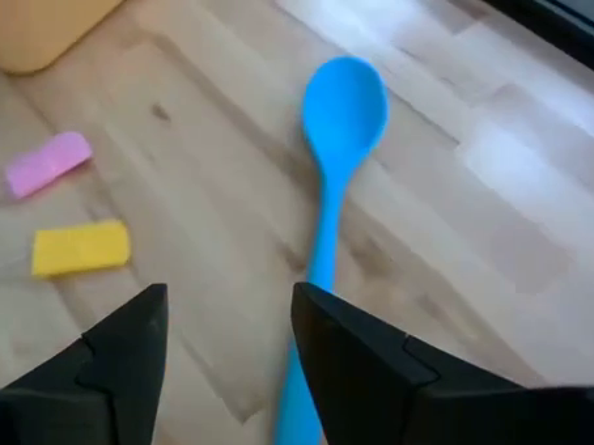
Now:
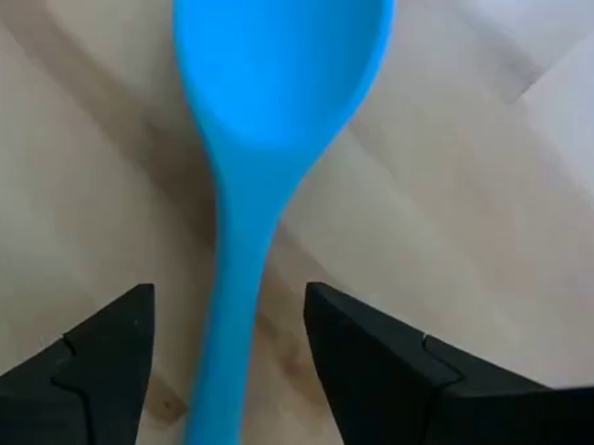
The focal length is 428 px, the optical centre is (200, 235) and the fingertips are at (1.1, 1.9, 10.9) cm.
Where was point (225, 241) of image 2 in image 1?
[324, 194]
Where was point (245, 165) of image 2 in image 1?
[331, 158]
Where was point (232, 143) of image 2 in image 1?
[325, 150]
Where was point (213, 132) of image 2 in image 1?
[317, 146]
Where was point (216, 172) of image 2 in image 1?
[319, 163]
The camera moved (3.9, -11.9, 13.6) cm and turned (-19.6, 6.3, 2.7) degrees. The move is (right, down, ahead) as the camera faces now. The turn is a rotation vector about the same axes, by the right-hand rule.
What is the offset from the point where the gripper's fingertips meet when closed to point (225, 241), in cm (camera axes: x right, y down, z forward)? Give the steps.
Same point in image 1: (324, 194)
Lens distortion: small
Corrected for the turn = (324, 194) rotated by (19.6, -6.3, -2.7) degrees = (278, 33)
Disparity in y = 33 - 241 = -208 px
Pixels from centre = 33 - 235 = -202 px
Depth = (focal length × move down - pixels from centre × move ahead) / disparity = (428 × (-11.9) - (-202) × 13.6) / (-208) = (-5093.2 - (-2747.2)) / (-208) = -2346 / (-208) = 11.3 cm
Right of the camera = (x - centre x) × depth / focal length = (225 - 200) × 11.3 / 428 = 0.7 cm
Down from the camera = (y - centre y) × depth / focal length = (241 - 235) × 11.3 / 428 = 0.2 cm
Offset = (right, down, depth) - fingertips = (0.7, 0.2, 11.3) - (1.1, 1.9, 10.9) = (-0.4, -1.7, 0.4) cm
Would the fingertips close on that exact spot? maybe
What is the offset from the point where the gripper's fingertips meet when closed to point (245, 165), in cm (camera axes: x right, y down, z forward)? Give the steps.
Same point in image 1: (331, 158)
Lens distortion: small
Corrected for the turn = (331, 158) rotated by (19.6, -6.3, -2.7) degrees = (287, -11)
Disparity in y = -11 - 165 = -176 px
Pixels from centre = -11 - 235 = -246 px
Depth = (focal length × move down - pixels from centre × move ahead) / disparity = (428 × (-11.9) - (-246) × 13.6) / (-176) = (-5093.2 - (-3345.6)) / (-176) = -1747.6 / (-176) = 9.9 cm
Right of the camera = (x - centre x) × depth / focal length = (245 - 200) × 9.9 / 428 = 1.0 cm
Down from the camera = (y - centre y) × depth / focal length = (165 - 235) × 9.9 / 428 = -1.6 cm
Offset = (right, down, depth) - fingertips = (1.0, -1.6, 9.9) - (1.1, 1.9, 10.9) = (-0.1, -3.5, -1.0) cm
Would the fingertips close on that exact spot? no
